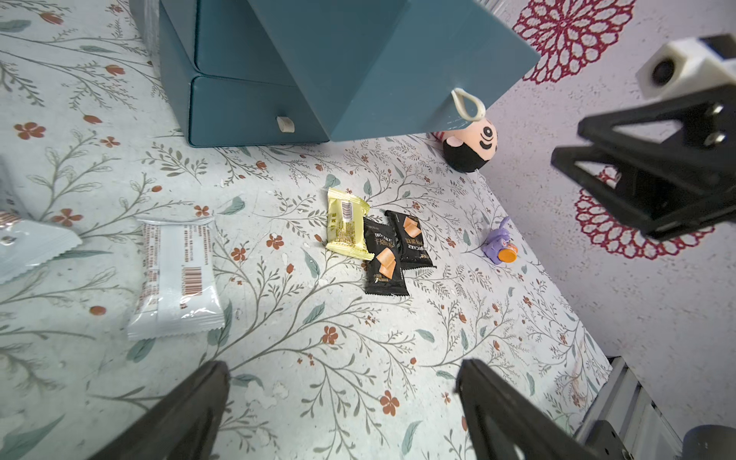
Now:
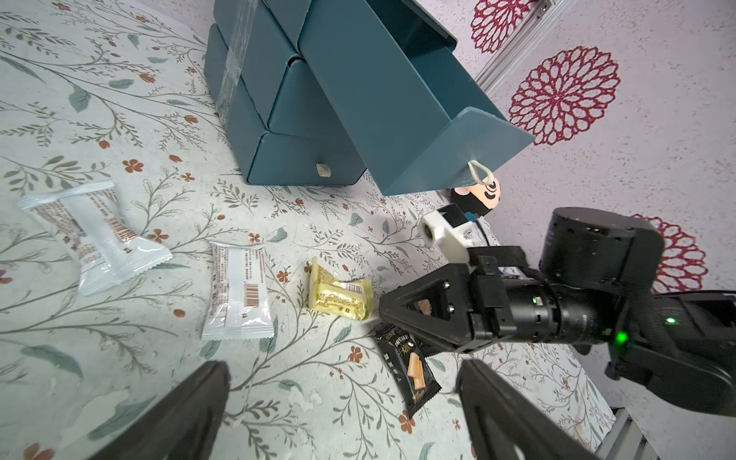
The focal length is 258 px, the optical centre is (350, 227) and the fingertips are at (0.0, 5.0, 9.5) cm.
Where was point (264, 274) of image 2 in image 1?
[210, 254]
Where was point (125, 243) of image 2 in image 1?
[5, 231]
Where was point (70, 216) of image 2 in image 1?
out of view
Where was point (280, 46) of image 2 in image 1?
out of view
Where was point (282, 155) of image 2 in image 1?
[227, 105]
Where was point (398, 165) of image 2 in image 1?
[344, 93]
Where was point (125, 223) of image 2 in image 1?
[14, 204]
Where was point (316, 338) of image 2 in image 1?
[280, 322]
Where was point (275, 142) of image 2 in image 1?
[213, 88]
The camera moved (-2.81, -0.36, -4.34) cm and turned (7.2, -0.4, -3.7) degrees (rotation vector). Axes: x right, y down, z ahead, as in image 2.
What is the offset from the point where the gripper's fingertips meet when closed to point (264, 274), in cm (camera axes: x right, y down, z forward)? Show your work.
Same point in image 1: (210, 254)
Lens distortion: small
Corrected for the turn = (210, 254) rotated by (-7.2, 0.4, 3.7) degrees = (207, 278)
Disparity in x = 207 − 264 = -57 px
Pixels from centre = 207 − 350 = -143 px
Depth = (focal length × move right − pixels from centre × move ahead) ÷ disparity = (258 × (-2.81) − (-143) × (-4.34)) ÷ (-57) = (-724.98 − 620.62) ÷ (-57) = -1345.6 ÷ (-57) = 23.6 cm
Right of the camera ≈ -7.9 cm
Down from the camera ≈ 4.0 cm
Offset = (right, down, depth) − fingertips = (-7.9, 4.0, 23.6) − (0.0, 5.0, 9.5) = (-7.9, -1.0, 14.1) cm
Would the fingertips close on that exact spot? no
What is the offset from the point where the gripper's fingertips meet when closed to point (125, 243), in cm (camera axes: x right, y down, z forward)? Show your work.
Same point in image 1: (5, 231)
Lens distortion: small
Corrected for the turn = (5, 231) rotated by (-7.2, 0.4, 3.7) degrees = (8, 241)
Disparity in x = 8 − 125 = -117 px
Pixels from centre = 8 − 350 = -342 px
Depth = (focal length × move right − pixels from centre × move ahead) ÷ disparity = (258 × (-2.81) − (-342) × (-4.34)) ÷ (-117) = (-724.98 − 1484.28) ÷ (-117) = -2209.26 ÷ (-117) = 18.9 cm
Right of the camera = (x − centre x) × depth ÷ focal length = (125 − 350) × 18.9 ÷ 258 = -16.5 cm
Down from the camera = (y − centre y) × depth ÷ focal length = (243 − 227) × 18.9 ÷ 258 = 1.2 cm
Offset = (right, down, depth) − fingertips = (-16.5, 1.2, 18.9) − (0.0, 5.0, 9.5) = (-16.5, -3.8, 9.4) cm
Would the fingertips close on that exact spot? no
